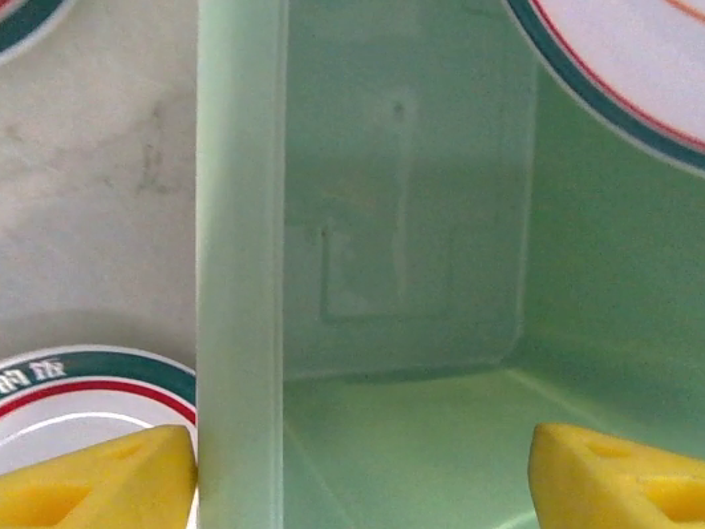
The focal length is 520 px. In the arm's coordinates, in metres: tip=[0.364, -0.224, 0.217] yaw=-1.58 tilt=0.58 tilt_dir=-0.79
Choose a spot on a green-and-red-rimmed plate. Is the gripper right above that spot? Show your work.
Green-and-red-rimmed plate: at (36, 406)
Where the gripper would land: (200, 305)
Gap right in the picture ≈ -0.077 m
Gap up in the picture ≈ -0.043 m
Picture right, in the arm's axes = (cos(yaw), sin(yaw)) = (cos(-1.58), sin(-1.58)) = (-0.009, -1.000)
Picture up, in the arm's axes = (-sin(yaw), cos(yaw)) = (1.000, -0.009)
Move = gap right · picture right + gap up · picture up = -0.077 · (-0.009, -1.000) + (-0.043) · (1.000, -0.009) = (-0.042, 0.077) m
Goal = tip + move = (0.364, -0.224) + (-0.042, 0.077) = (0.322, -0.147) m
Length of the move = √((-0.042)² + 0.077²) = 0.088 m
Lined up (within 0.02 m)? 0.088 ≥ 0.02, so no
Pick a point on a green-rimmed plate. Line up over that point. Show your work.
Green-rimmed plate: at (661, 27)
Where the gripper would land: (200, 305)
Gap right in the picture ≈ 0.077 m
Gap up in the picture ≈ 0.086 m
Picture right, in the arm's axes = (cos(yaw), sin(yaw)) = (cos(-1.58), sin(-1.58)) = (-0.009, -1.000)
Picture up, in the arm's axes = (-sin(yaw), cos(yaw)) = (1.000, -0.009)
Move = gap right · picture right + gap up · picture up = 0.077 · (-0.009, -1.000) + 0.086 · (1.000, -0.009) = (0.085, -0.078) m
Goal = tip + move = (0.364, -0.224) + (0.085, -0.078) = (0.449, -0.302) m
Length of the move = √(0.085² + (-0.078)²) = 0.115 m
Lined up before the move (within 0.02 m)? 0.115 ≥ 0.02, so no
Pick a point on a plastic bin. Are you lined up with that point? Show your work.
Plastic bin: at (440, 306)
Where the gripper would land: (200, 305)
Gap right in the picture ≈ 0.143 m
Gap up in the picture ≈ -0.010 m
Picture right, in the arm's axes = (cos(yaw), sin(yaw)) = (cos(-1.58), sin(-1.58)) = (-0.009, -1.000)
Picture up, in the arm's axes = (-sin(yaw), cos(yaw)) = (1.000, -0.009)
Move = gap right · picture right + gap up · picture up = 0.143 · (-0.009, -1.000) + (-0.010) · (1.000, -0.009) = (-0.011, -0.143) m
Goal = tip + move = (0.364, -0.224) + (-0.011, -0.143) = (0.353, -0.367) m
Length of the move = √((-0.011)² + (-0.143)²) = 0.143 m
Lined up (within 0.02 m)? 0.143 ≥ 0.02, so no
